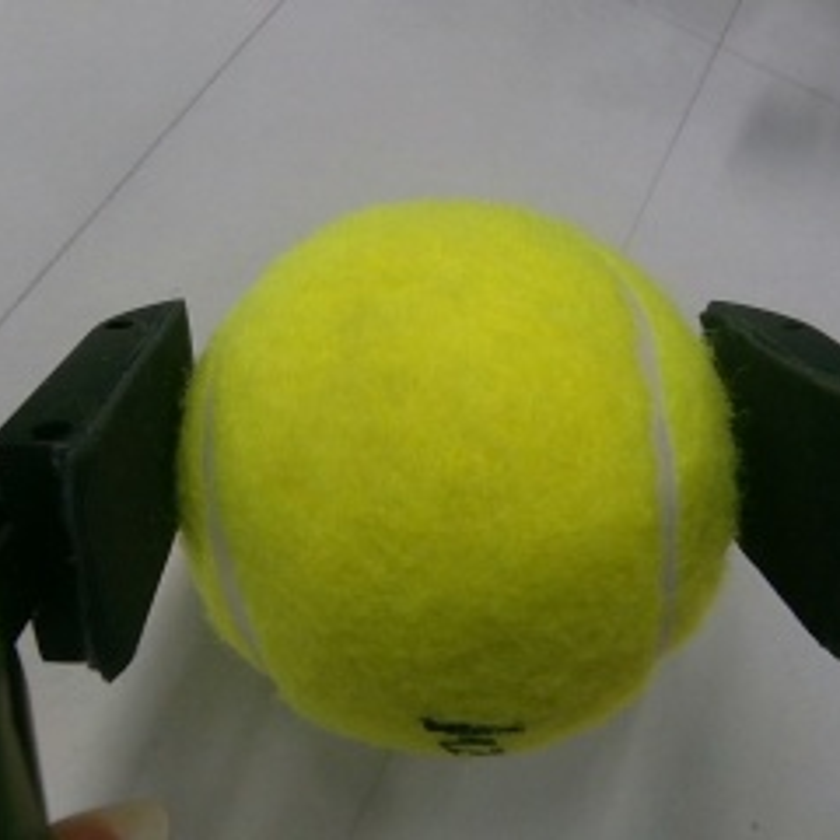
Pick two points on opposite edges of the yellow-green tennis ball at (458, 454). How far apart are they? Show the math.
True size ≈ 5.2 cm
Edges: (458, 204), (458, 754)
Size in pixels = 754 - 204 = 550 px
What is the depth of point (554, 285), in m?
0.07
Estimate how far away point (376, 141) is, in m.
0.16
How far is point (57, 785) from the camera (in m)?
0.11
